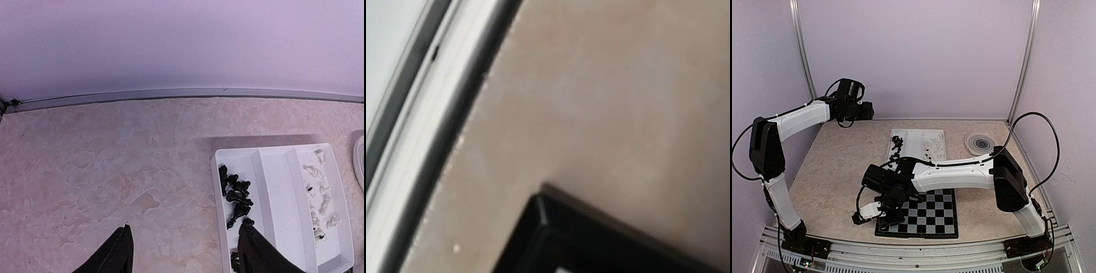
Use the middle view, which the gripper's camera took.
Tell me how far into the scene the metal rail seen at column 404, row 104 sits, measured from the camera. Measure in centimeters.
13.1 cm
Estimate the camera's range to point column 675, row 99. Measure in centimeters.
12.4 cm
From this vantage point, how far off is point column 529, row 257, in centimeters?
11.4 cm
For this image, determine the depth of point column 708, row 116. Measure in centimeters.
12.4 cm
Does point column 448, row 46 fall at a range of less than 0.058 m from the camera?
nope
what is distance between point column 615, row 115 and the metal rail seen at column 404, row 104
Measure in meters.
0.059 m
